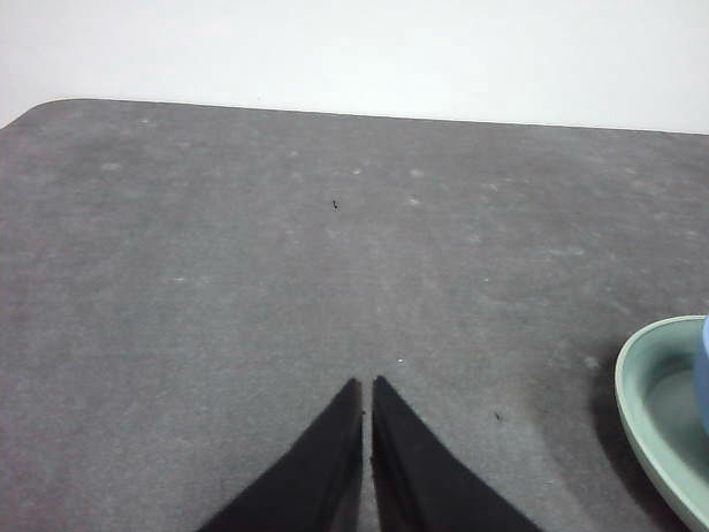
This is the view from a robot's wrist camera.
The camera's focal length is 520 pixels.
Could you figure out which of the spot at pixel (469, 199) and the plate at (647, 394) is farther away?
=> The spot at pixel (469, 199)
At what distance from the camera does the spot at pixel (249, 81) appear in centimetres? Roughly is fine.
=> 69 cm
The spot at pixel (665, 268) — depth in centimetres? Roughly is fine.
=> 43 cm
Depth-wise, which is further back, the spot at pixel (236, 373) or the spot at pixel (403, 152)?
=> The spot at pixel (403, 152)
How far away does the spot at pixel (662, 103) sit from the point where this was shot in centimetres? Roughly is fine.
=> 76 cm
